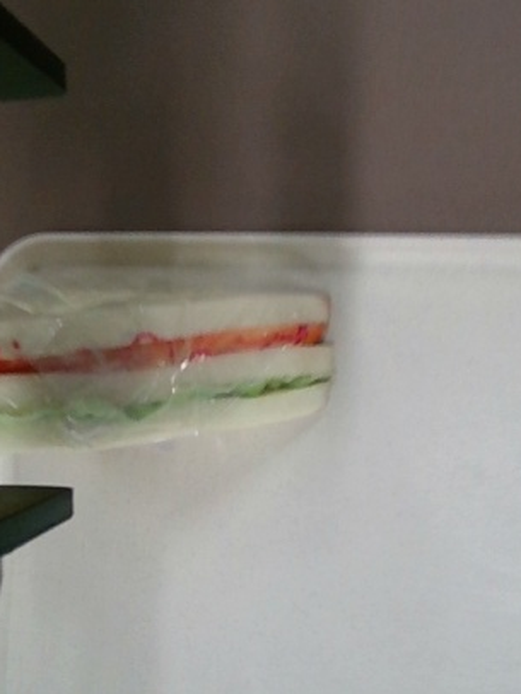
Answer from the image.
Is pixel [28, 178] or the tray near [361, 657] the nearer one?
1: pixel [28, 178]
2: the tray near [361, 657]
2
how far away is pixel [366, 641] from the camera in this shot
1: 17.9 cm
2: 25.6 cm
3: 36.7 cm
2
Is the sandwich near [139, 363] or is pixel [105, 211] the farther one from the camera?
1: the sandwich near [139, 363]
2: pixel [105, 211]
2
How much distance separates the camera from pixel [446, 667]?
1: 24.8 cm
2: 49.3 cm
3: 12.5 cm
1
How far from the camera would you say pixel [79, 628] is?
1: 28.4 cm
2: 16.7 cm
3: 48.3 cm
1
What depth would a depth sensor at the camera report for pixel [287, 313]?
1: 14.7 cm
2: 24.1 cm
2
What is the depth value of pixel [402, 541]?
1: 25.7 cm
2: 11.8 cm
1
